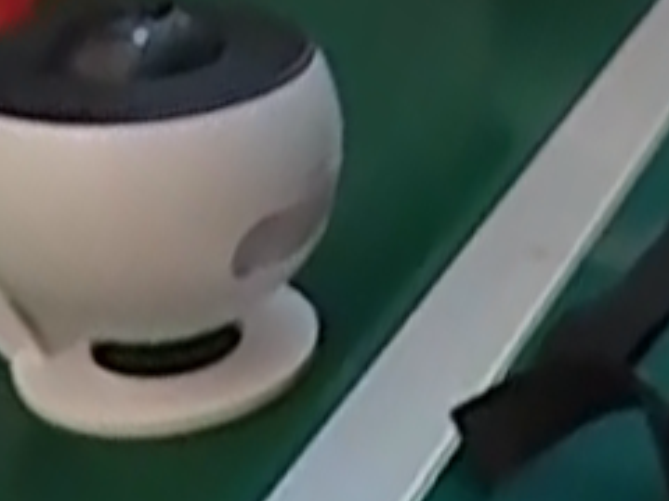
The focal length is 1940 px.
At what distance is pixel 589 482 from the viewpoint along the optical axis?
530 mm

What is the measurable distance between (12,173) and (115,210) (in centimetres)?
3.3

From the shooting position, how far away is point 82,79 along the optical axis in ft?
1.906

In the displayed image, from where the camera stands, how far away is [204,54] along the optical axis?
60.1 cm

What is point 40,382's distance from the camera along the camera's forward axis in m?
0.622

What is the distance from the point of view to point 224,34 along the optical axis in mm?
608

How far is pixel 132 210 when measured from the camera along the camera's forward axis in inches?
21.59

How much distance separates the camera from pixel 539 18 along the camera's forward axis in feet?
3.378

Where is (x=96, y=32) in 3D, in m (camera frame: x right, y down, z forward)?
(-0.070, -0.065, 0.586)

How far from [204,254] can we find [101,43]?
0.074 m

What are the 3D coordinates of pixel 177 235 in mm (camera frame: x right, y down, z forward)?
(-44, -4, 554)

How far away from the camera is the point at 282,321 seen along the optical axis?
0.634 m

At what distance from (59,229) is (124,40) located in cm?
6.2

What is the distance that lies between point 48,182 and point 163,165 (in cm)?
3.7

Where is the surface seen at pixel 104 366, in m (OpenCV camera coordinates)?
(-0.071, 0.036, 0.622)

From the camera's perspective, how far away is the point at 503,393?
0.553 m

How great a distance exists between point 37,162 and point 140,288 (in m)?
0.047

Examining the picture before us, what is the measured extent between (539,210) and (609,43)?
0.633ft
